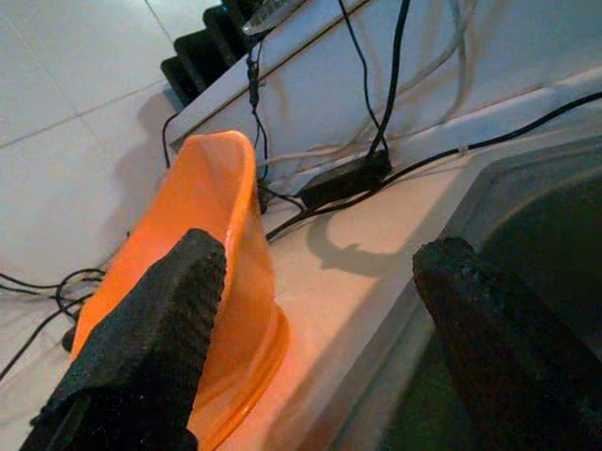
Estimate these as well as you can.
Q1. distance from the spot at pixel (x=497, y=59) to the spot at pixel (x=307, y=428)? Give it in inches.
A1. 14.5 inches.

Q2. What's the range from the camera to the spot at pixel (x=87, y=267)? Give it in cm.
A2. 70.9 centimeters.

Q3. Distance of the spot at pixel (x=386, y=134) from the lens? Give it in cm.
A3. 48.2 centimeters.

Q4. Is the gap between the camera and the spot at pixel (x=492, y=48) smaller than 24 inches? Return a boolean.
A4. True

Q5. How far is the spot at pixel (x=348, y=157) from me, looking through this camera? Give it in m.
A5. 0.532 meters.

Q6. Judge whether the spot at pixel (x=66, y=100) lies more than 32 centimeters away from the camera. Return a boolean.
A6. True

